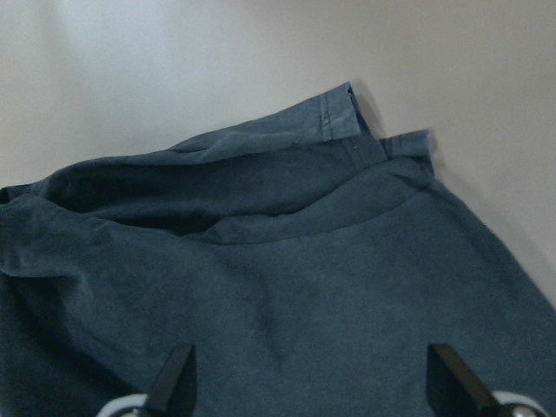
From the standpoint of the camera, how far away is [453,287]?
262 millimetres

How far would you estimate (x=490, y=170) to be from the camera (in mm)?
276

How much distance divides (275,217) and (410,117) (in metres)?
0.125

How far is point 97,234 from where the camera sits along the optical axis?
0.318m

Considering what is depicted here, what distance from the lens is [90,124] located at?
0.356 metres

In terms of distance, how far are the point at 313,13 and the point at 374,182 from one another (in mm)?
152

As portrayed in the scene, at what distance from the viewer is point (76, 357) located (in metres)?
0.316

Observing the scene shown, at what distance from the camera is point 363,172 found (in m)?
0.292

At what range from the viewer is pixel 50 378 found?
0.294 m

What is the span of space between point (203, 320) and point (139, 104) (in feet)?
0.625

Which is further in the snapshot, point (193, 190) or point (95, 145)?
point (95, 145)

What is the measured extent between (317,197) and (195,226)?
100mm

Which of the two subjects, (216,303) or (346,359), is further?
(216,303)

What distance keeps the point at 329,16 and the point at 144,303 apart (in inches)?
10.67

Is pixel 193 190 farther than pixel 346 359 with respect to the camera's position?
Yes

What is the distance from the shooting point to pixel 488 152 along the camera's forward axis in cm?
27.9

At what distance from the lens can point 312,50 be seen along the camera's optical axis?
1.069 feet

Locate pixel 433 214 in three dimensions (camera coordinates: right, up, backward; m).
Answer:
(0.107, -0.005, -0.280)

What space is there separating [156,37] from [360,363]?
0.312 m

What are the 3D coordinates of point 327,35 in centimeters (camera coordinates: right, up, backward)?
(3.9, 13.9, -32.5)

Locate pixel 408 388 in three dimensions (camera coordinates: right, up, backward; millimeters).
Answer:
(83, -117, -258)

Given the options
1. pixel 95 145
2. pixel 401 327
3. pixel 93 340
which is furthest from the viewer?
pixel 95 145

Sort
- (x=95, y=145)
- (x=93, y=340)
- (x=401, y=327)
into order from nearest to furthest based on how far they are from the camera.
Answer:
(x=401, y=327) < (x=93, y=340) < (x=95, y=145)
